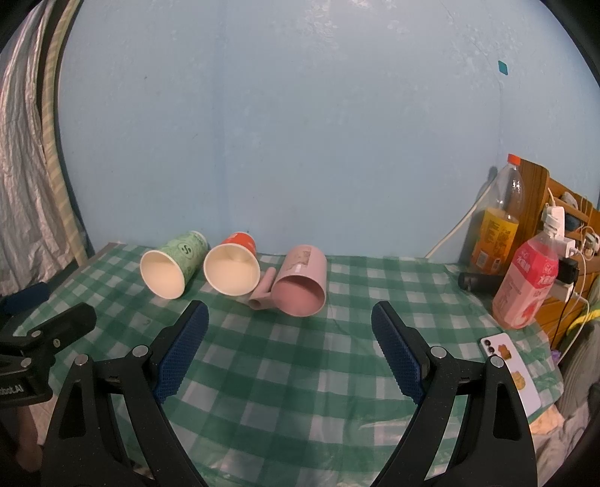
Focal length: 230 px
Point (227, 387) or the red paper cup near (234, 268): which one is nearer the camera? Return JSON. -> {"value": "point (227, 387)"}
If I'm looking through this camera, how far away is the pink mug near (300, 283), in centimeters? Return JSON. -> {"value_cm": 34.6}
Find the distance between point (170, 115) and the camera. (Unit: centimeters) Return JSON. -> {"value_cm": 34.9}
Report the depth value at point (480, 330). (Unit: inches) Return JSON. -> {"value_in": 9.9}
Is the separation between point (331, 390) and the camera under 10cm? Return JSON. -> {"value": false}
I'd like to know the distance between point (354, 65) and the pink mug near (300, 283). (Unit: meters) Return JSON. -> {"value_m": 0.367}
